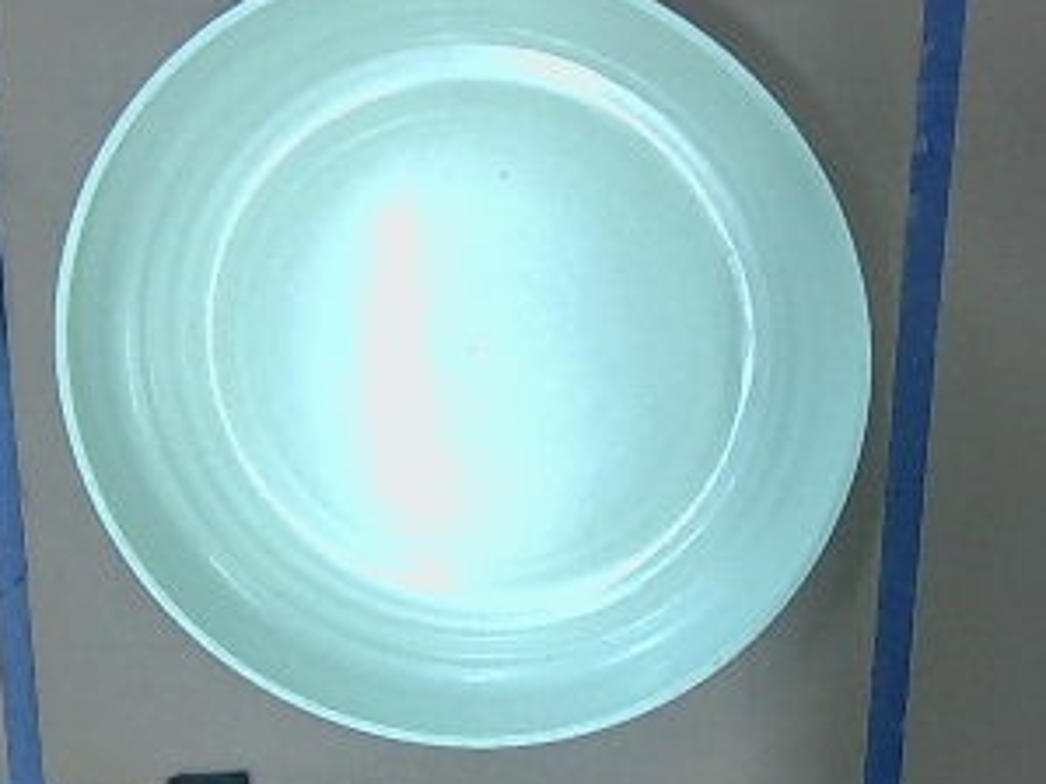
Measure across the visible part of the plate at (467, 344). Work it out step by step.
Physical size ≈ 19.6 cm
Edges: (57, 346), (869, 346)
Apparent size = 869 − 57 = 812 px
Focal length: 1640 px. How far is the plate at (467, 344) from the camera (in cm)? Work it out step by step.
Distance from the camera = focal length × physical size / apparent size = 1640 × 19.6 / 812 = 39.6 cm
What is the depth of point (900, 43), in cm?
39.2
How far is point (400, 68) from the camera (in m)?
0.390
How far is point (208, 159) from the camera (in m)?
0.394
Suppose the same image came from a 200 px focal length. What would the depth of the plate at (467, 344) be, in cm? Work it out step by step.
Distance from the camera = focal length × physical size / apparent size = 200 × 19.6 / 812 = 4.8 cm
